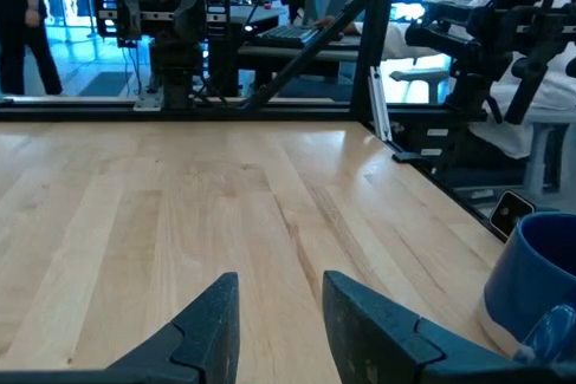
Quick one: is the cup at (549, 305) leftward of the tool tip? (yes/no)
no
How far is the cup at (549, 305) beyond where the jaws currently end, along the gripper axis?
10.9 cm
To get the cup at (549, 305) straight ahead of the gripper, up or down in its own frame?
down
